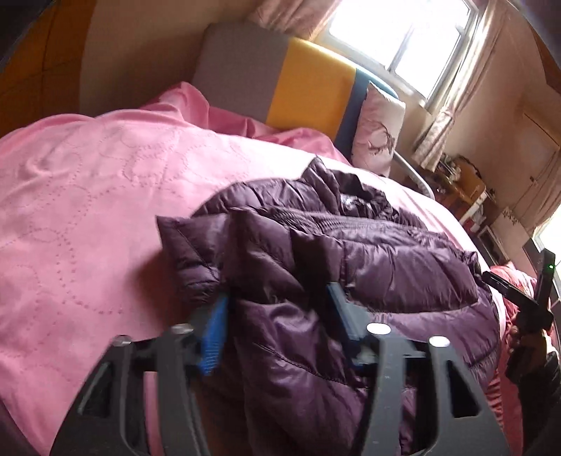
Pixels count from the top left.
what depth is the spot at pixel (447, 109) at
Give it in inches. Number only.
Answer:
46.3
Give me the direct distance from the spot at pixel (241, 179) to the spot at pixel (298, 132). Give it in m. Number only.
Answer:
0.716
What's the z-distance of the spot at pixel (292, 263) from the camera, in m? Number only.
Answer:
0.120
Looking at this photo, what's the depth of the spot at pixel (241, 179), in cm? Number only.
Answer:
31.3
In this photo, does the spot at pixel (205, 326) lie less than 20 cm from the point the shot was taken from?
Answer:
Yes.
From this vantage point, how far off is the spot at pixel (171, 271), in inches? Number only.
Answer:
6.2
